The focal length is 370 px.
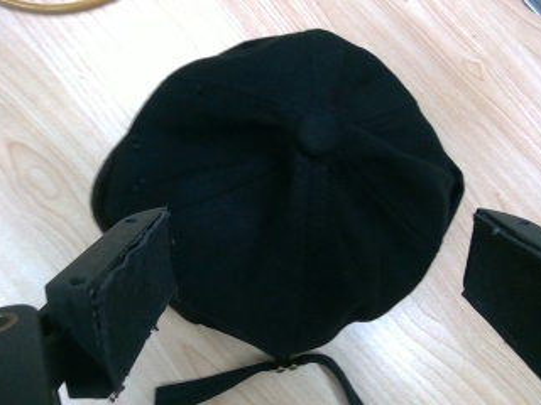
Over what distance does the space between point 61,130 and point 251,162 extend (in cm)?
15.2

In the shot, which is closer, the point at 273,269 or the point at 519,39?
the point at 273,269

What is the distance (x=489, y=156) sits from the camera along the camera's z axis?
0.261 m

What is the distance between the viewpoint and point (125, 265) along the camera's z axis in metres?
0.074

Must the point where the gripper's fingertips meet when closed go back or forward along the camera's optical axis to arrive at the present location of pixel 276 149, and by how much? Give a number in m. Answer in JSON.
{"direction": "forward", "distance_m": 0.033}

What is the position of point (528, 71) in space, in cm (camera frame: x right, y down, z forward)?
(20.0, -10.2, 27.4)

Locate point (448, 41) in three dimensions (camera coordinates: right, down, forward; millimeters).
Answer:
(136, -123, 271)

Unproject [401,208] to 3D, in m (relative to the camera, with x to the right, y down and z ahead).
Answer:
(0.056, 0.003, 0.155)

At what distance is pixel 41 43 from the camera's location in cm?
24.4

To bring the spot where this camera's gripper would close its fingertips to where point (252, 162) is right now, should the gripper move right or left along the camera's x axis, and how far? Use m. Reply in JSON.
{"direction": "left", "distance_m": 0.021}

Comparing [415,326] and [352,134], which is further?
[415,326]

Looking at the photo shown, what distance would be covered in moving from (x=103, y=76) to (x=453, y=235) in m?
0.259

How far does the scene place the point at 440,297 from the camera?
0.241 meters

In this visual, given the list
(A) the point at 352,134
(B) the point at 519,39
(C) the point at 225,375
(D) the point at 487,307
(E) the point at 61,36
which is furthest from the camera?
(B) the point at 519,39

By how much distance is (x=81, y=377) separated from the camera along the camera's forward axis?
0.067m

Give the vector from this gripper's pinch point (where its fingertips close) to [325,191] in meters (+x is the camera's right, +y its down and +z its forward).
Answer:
(0.008, -0.011, 0.032)

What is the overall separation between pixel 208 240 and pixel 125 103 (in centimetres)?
13.7

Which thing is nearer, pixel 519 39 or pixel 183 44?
pixel 183 44

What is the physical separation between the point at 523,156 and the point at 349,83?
18.8cm

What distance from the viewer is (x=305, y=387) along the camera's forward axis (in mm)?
225

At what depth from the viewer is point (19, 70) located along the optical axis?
0.240 meters

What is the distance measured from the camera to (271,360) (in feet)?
0.738

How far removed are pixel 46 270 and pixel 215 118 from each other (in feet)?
0.495

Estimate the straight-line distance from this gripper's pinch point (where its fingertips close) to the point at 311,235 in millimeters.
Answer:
37

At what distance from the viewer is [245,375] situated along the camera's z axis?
220mm

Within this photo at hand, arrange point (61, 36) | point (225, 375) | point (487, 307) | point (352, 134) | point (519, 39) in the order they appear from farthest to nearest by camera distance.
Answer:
point (519, 39) → point (61, 36) → point (225, 375) → point (352, 134) → point (487, 307)

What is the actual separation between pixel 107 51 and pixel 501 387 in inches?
13.49
